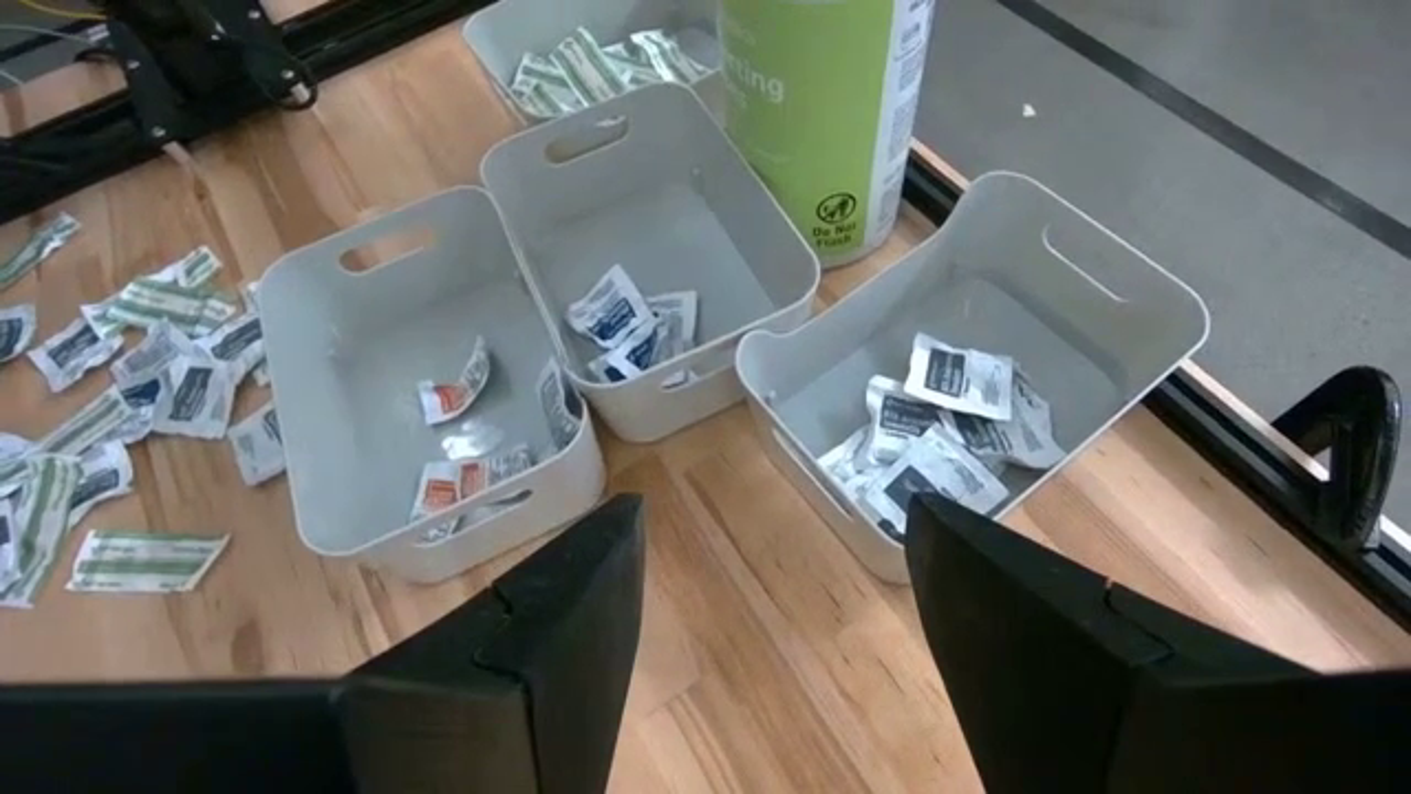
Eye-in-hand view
Query: Does a 5 centimeters opening suffice to grasp the narrow green-and-white striped paper packet seen at 128,561 across its width? Reply YES or NO.
Result: YES.
